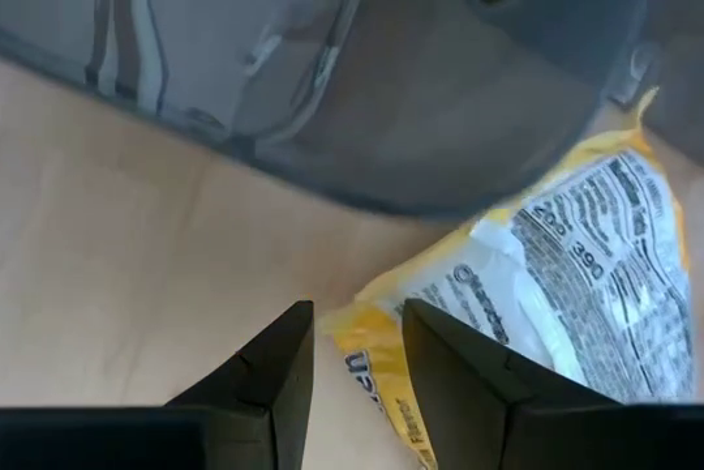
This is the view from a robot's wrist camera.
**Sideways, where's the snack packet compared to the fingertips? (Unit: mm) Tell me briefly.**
58 millimeters right or so.

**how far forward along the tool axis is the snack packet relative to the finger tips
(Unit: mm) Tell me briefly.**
Estimated 11 millimeters.

